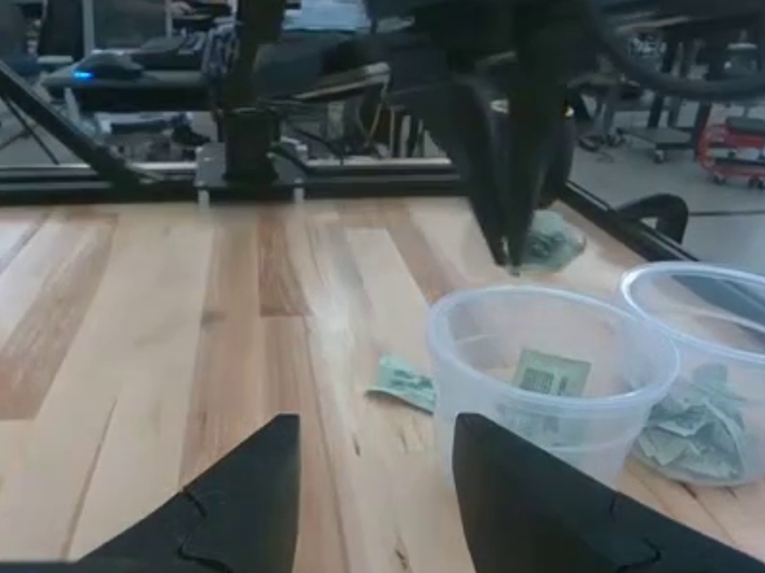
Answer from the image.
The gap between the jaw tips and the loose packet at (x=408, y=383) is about 29 centimeters.
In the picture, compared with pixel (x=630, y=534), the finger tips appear higher.
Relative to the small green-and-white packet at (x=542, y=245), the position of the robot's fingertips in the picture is lower.
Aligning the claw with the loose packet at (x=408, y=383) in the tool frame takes 5 centimeters right and 11 centimeters down.
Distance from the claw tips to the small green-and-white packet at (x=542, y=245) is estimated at 16 centimeters.
